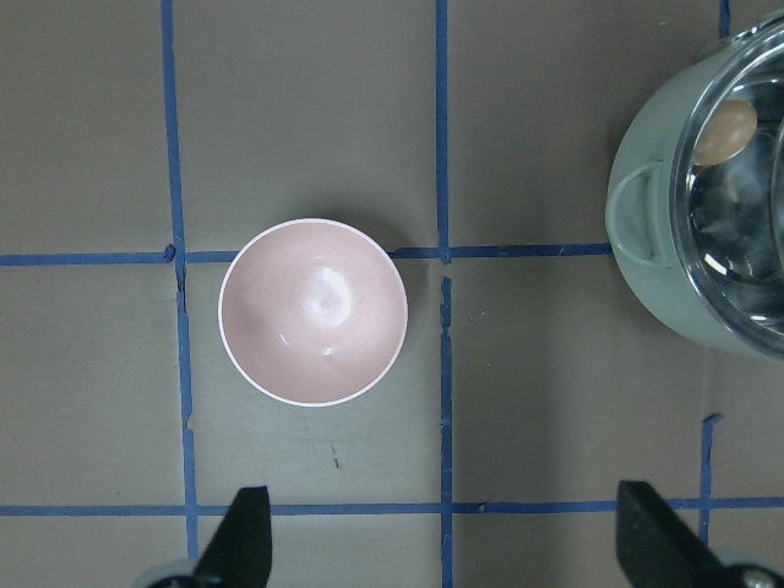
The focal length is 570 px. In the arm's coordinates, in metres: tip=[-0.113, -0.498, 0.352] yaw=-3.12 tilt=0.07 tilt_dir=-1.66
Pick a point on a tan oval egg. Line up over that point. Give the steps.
Tan oval egg: at (730, 129)
Where the gripper would land: (409, 341)
Offset right in the image ≈ 0.245 m
Offset up in the image ≈ 0.166 m
Image right, in the arm's axes = (cos(yaw), sin(yaw)) = (cos(-3.12), sin(-3.12)) = (-1.000, -0.022)
Image up, in the arm's axes = (-sin(yaw), cos(yaw)) = (0.022, -1.000)
Move = offset right × image right + offset up × image up = 0.245 × (-1.000, -0.022) + 0.166 × (0.022, -1.000) = (-0.241, -0.171) m
Target = tip + move = (-0.113, -0.498) + (-0.241, -0.171) = (-0.354, -0.669) m
Length of the move = √((-0.241)² + (-0.171)²) = 0.296 m
Lined up to begin with (within 0.02 m)? 0.296 ≥ 0.02, so no
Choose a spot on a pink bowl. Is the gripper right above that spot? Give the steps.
Pink bowl: at (314, 311)
Where the gripper would land: (409, 341)
Offset right in the image ≈ -0.084 m
Offset up in the image ≈ 0.030 m
Image right, in the arm's axes = (cos(yaw), sin(yaw)) = (cos(-3.12), sin(-3.12)) = (-1.000, -0.022)
Image up, in the arm's axes = (-sin(yaw), cos(yaw)) = (0.022, -1.000)
Move = offset right × image right + offset up × image up = -0.084 × (-1.000, -0.022) + 0.030 × (0.022, -1.000) = (0.085, -0.028) m
Target = tip + move = (-0.113, -0.498) + (0.085, -0.028) = (-0.028, -0.526) m
Length of the move = √(0.085² + (-0.028)²) = 0.089 m
Lined up (within 0.02 m)? 0.089 ≥ 0.02, so no
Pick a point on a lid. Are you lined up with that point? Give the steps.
Lid: at (728, 170)
Where the gripper would land: (409, 341)
Offset right in the image ≈ 0.262 m
Offset up in the image ≈ 0.139 m
Image right, in the arm's axes = (cos(yaw), sin(yaw)) = (cos(-3.12), sin(-3.12)) = (-1.000, -0.022)
Image up, in the arm's axes = (-sin(yaw), cos(yaw)) = (0.022, -1.000)
Move = offset right × image right + offset up × image up = 0.262 × (-1.000, -0.022) + 0.139 × (0.022, -1.000) = (-0.259, -0.145) m
Target = tip + move = (-0.113, -0.498) + (-0.259, -0.145) = (-0.372, -0.643) m
Length of the move = √((-0.259)² + (-0.145)²) = 0.297 m
Lined up (within 0.02 m)? 0.297 ≥ 0.02, so no
